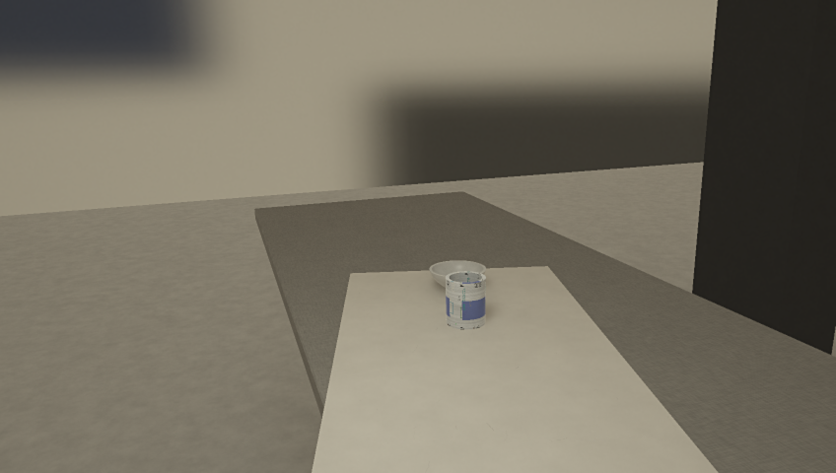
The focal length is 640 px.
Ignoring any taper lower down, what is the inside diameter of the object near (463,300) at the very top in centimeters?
4.3
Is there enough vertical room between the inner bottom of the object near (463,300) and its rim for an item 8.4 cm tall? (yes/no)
no
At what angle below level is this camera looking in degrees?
14
